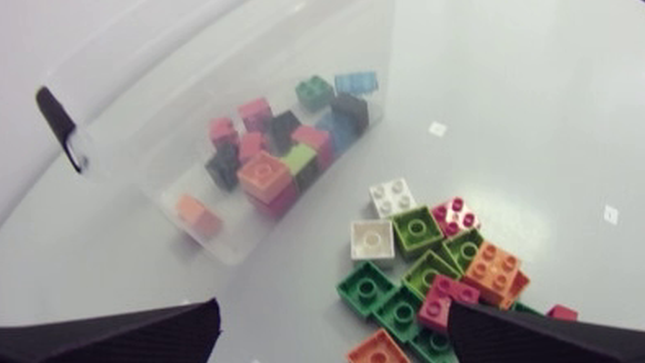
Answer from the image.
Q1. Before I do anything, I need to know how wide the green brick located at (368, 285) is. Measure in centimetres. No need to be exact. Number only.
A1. 3

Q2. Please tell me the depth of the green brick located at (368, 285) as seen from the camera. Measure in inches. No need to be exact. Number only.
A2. 10

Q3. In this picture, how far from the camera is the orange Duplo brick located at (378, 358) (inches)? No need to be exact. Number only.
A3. 9

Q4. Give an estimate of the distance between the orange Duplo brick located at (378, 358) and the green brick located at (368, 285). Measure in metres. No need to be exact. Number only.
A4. 0.05

